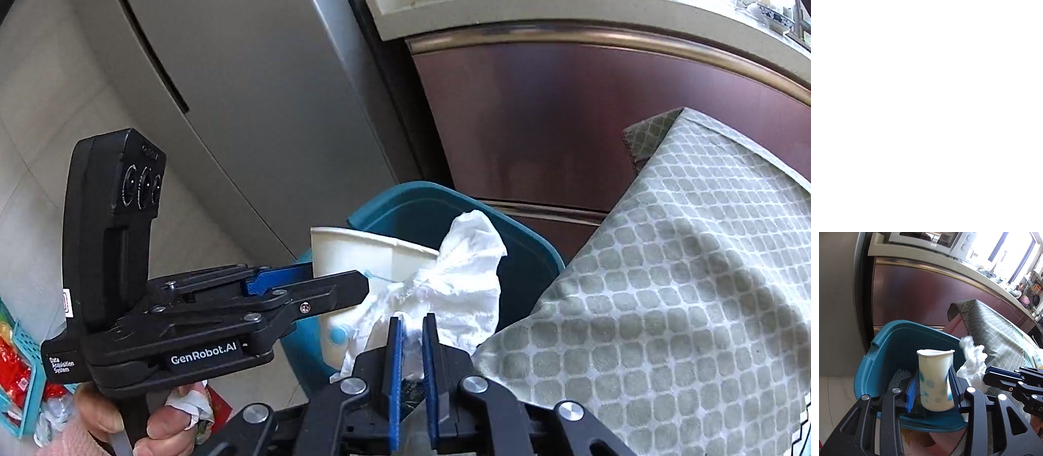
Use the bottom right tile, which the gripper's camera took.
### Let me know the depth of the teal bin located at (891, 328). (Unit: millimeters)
189 mm

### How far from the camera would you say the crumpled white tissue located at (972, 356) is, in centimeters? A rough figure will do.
14 cm

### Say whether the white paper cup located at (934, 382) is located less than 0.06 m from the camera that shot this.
nope

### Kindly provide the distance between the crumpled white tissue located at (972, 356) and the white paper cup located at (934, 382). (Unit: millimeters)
65 mm

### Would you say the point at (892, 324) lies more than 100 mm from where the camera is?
yep

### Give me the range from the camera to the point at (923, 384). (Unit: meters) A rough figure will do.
0.11 m

